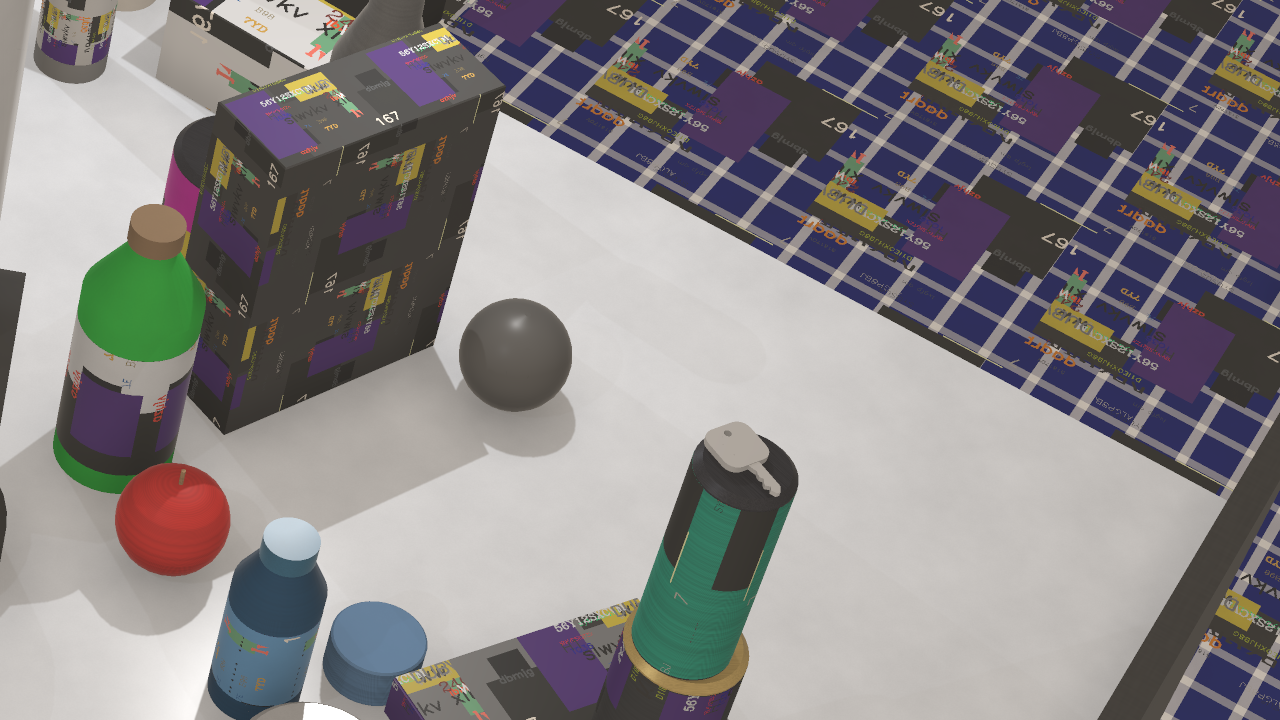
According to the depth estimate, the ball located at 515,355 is 2.11 m from the camera.
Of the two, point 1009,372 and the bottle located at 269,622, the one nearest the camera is the bottle located at 269,622.
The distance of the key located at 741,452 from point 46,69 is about 0.70 m.
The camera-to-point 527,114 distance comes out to 3.63 m.
